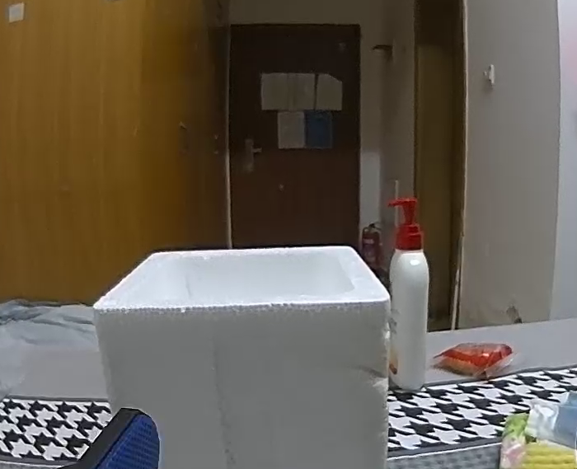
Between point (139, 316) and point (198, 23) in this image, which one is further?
point (198, 23)

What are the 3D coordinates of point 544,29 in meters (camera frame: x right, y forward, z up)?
(0.807, 1.409, 0.689)

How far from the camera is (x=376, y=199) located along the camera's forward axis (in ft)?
13.174

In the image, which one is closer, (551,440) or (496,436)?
(551,440)

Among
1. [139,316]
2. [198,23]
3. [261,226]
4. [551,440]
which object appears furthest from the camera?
[261,226]

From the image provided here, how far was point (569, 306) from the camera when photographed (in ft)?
4.741

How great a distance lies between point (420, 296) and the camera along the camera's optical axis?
490mm

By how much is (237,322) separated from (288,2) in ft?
13.070

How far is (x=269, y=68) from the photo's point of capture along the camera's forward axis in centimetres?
385.8

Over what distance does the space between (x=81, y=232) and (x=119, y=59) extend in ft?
1.756

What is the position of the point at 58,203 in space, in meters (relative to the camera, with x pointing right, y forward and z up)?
(-0.724, 1.479, 0.104)

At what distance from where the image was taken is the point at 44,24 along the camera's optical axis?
1387 mm

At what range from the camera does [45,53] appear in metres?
1.403

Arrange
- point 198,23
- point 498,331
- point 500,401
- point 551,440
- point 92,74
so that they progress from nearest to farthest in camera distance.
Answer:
point 551,440 < point 500,401 < point 498,331 < point 92,74 < point 198,23

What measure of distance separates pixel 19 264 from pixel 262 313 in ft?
4.933

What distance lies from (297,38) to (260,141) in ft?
2.872

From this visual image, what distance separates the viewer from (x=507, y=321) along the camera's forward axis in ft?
5.796

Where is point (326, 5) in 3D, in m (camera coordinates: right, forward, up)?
(0.256, 3.785, 1.842)

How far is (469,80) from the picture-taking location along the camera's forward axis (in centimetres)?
209.5

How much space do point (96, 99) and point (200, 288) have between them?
3.967 feet

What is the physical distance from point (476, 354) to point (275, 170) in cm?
351.8

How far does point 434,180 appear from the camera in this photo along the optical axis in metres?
2.908

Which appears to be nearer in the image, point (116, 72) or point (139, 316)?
point (139, 316)
